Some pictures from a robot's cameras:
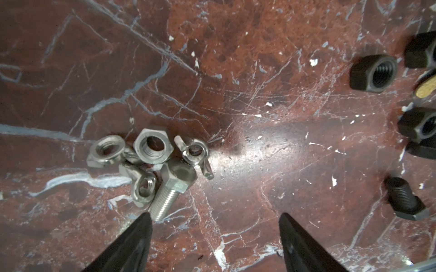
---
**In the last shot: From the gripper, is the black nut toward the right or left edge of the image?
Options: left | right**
right

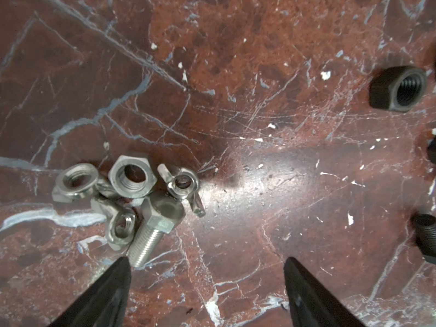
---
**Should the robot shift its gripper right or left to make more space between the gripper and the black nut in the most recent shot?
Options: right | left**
left

